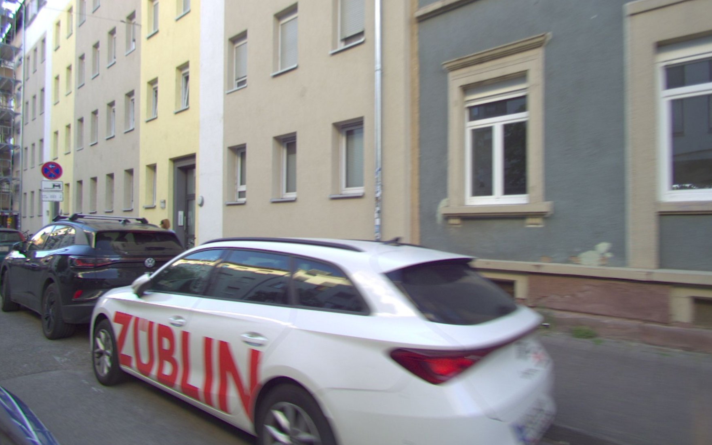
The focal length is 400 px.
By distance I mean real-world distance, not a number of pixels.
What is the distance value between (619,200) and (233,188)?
320 inches

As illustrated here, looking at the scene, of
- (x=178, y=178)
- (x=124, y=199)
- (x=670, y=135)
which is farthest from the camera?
(x=124, y=199)

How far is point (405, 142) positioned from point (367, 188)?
129 cm

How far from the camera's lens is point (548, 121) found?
5.53m

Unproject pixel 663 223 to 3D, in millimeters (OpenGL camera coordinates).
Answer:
(3521, -6, -4773)

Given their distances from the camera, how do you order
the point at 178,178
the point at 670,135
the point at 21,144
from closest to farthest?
the point at 670,135 < the point at 178,178 < the point at 21,144

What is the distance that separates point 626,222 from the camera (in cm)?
501

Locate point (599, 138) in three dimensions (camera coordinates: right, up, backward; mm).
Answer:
(3059, 1029, -5179)

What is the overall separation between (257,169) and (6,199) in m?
27.4

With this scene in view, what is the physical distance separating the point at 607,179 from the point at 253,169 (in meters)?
7.00

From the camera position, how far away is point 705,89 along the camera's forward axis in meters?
4.71

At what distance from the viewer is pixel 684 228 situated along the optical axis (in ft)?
15.5

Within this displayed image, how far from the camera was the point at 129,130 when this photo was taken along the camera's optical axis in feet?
47.1

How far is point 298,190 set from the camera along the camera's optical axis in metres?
8.96

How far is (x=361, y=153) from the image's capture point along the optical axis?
7.85m

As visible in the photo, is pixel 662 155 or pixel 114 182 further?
pixel 114 182

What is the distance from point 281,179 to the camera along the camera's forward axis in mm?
9067

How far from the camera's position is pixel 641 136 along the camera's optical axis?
4855 millimetres

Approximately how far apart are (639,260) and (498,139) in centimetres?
241

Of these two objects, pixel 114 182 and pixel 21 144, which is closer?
pixel 114 182

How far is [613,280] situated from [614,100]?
213cm

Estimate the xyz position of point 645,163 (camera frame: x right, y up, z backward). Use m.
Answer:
(3.38, 0.67, -4.85)

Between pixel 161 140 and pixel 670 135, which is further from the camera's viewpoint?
pixel 161 140
